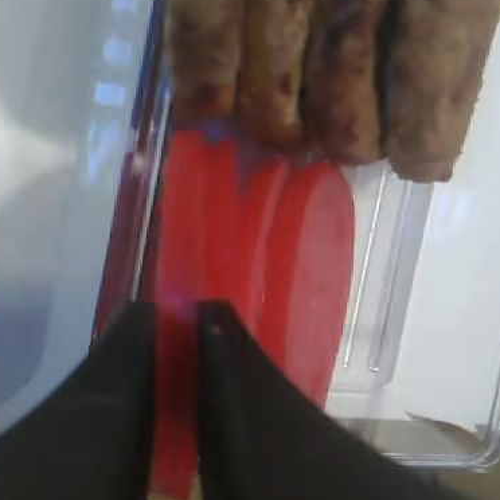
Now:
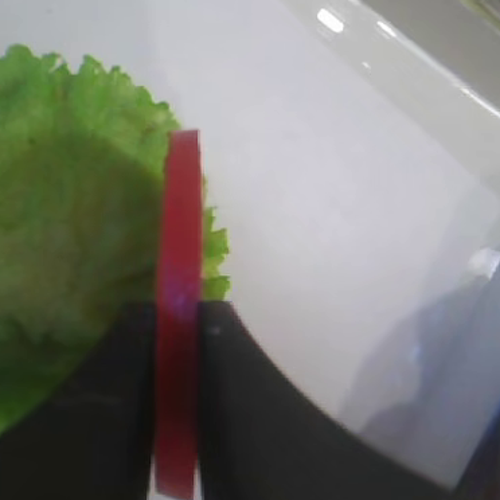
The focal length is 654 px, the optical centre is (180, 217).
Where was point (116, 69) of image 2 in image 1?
out of view
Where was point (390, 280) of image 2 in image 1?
out of view
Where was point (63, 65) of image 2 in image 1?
out of view
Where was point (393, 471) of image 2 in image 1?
on the gripper
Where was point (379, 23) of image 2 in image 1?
out of view
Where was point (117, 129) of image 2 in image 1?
out of view
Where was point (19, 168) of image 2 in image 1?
out of view
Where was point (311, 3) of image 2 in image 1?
out of view
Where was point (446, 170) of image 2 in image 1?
out of view
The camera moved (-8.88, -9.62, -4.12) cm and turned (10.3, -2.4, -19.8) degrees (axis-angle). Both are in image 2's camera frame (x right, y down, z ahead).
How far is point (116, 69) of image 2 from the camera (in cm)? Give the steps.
Match in image 1: out of view, so can't triangulate
Depth: about 18.3 cm
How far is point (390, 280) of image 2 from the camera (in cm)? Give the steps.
Match in image 1: out of view, so can't triangulate
Depth: about 23.8 cm
